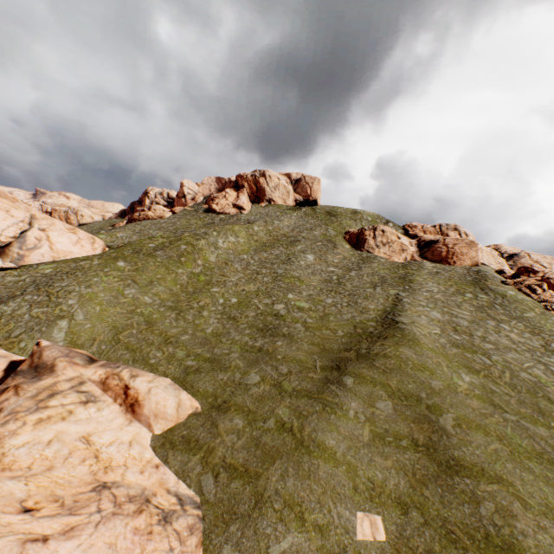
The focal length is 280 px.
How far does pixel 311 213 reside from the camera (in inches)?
2955

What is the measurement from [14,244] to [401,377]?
4317 centimetres

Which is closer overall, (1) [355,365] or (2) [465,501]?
(2) [465,501]

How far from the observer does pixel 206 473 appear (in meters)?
12.5

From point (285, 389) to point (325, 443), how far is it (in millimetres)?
4709

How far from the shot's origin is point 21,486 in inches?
339

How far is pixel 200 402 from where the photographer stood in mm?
17453

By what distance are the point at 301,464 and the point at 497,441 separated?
1059 centimetres

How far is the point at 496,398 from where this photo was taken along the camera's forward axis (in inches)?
707

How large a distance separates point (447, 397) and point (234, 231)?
42.8 m

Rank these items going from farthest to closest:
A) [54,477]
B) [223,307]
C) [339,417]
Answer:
1. [223,307]
2. [339,417]
3. [54,477]

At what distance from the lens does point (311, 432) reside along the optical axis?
47.8 feet

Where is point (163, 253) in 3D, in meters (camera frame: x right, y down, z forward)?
(-16.24, -3.40, 39.53)

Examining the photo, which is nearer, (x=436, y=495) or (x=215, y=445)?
(x=436, y=495)

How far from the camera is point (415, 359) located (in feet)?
67.1

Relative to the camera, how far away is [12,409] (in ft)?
40.9

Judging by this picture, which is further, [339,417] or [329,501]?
[339,417]

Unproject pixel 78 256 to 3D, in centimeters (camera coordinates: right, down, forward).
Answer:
(-2766, -283, 3856)

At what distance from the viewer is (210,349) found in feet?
78.6

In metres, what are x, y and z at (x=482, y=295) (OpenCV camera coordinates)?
(25.28, 2.29, 34.06)

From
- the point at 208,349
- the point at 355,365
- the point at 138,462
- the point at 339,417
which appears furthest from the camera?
the point at 208,349

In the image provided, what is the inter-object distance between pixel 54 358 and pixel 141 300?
1314 centimetres

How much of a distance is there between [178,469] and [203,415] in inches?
140
